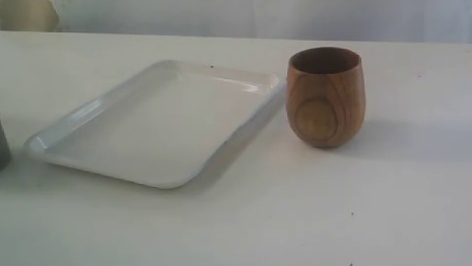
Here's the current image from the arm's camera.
Input: How wide is the wooden cup from the gripper's point of view?
[A] 36 millimeters
[B] 142 millimeters
[C] 71 millimeters
Output: [C] 71 millimeters
Input: Compute the depth of the tray in camera coordinates.
[A] 301 millimeters
[B] 541 millimeters
Output: [B] 541 millimeters
Input: How far is the wooden cup from me, looking through this camera?
[A] 443 millimeters
[B] 998 millimeters
[C] 665 millimeters
Output: [A] 443 millimeters
